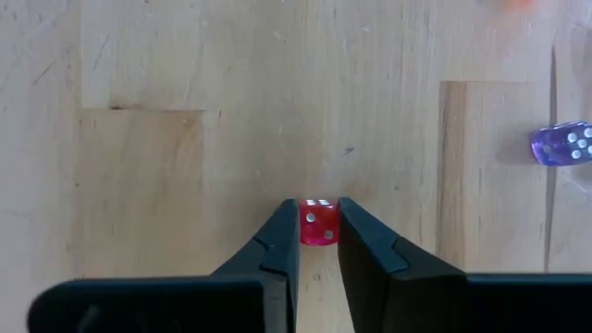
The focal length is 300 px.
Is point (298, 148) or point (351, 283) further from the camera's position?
point (298, 148)

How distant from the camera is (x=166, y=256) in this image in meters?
0.107

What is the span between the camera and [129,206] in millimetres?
106

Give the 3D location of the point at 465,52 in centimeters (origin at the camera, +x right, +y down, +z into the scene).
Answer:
(6.3, -4.2, 11.0)

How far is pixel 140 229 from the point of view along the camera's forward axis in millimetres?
106

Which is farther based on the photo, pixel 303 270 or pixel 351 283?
pixel 303 270

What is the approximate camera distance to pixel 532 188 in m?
0.113

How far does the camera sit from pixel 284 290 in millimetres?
61

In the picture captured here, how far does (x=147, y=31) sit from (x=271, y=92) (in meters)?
0.048

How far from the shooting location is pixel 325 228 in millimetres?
102

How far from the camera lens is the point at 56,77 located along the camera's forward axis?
10.3 cm

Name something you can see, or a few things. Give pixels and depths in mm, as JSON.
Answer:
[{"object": "small red die", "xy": [318, 223], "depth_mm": 102}, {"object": "small purple die", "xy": [562, 143], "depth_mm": 102}]

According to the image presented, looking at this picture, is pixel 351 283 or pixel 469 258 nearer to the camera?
pixel 351 283

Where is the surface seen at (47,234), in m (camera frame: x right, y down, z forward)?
(-0.087, 0.024, 0.105)

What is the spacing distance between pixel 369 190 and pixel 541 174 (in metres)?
0.067

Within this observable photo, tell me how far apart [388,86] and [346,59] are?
0.059 ft

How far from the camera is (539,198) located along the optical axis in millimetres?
113

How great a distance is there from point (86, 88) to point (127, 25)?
26 mm
